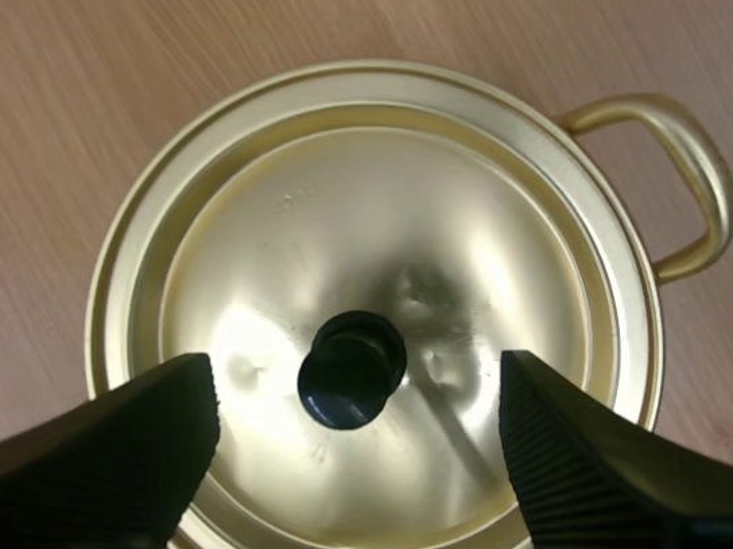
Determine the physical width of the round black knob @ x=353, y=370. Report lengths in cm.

2.3 cm

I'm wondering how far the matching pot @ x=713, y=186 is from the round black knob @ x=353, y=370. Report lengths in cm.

9.8 cm

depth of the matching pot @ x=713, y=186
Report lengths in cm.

12.7 cm

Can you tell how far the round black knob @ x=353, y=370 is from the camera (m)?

0.125 m

